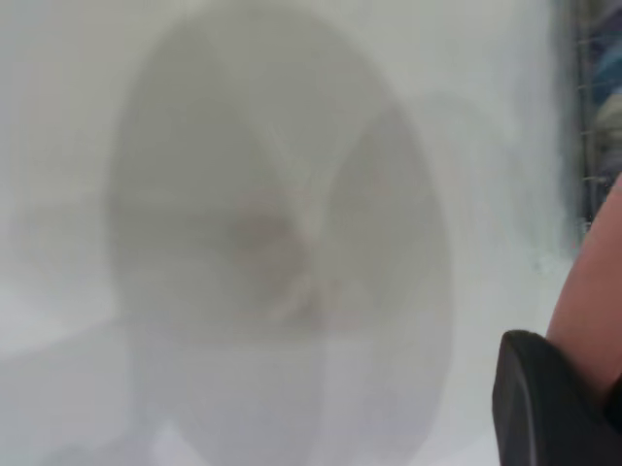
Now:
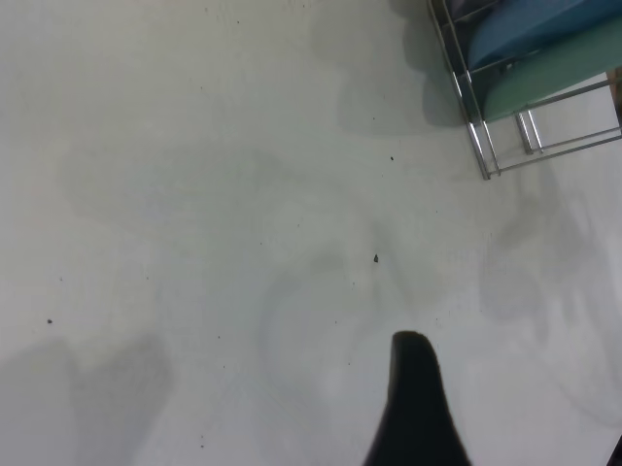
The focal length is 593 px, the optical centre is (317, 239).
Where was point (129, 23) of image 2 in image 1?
[417, 80]
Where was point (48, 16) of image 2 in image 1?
[379, 53]
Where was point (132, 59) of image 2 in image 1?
[412, 106]
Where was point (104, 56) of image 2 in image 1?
[399, 96]
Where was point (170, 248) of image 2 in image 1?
[400, 258]
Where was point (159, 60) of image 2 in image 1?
[426, 114]
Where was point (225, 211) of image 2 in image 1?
[435, 247]
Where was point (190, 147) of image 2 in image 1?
[427, 186]
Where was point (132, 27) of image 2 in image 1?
[418, 83]
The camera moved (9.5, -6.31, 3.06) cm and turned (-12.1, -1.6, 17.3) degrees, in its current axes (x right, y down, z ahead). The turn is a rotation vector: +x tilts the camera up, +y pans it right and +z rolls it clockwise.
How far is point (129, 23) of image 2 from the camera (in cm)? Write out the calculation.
Match in image 1: (417, 80)
Lens distortion: small
With the camera's turn undone = (417, 80) rotated by (12.1, 1.6, -17.3) degrees = (367, -92)
Parallax in x = 367 − 129 = 238 px
Pixels from centre = 367 − 317 = 50 px
Depth = (focal length × move right − pixels from centre × move ahead) / parallax = (593 × 9.5 − 50 × 3.06) / 238 = (5633.5 − 153) / 238 = 5480.5 / 238 = 23.0 cm
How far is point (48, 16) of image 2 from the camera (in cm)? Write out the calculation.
Match in image 1: (379, 53)
Lens distortion: small
With the camera's turn undone = (379, 53) rotated by (12.1, 1.6, -17.3) degrees = (318, -110)
Parallax in x = 318 − 48 = 270 px
Pixels from centre = 318 − 317 = 1 px
Depth = (focal length × move right − pixels from centre × move ahead) / parallax = (593 × 9.5 − 1 × 3.06) / 270 = (5633.5 − 3.06) / 270 = 5630.44 / 270 = 20.9 cm
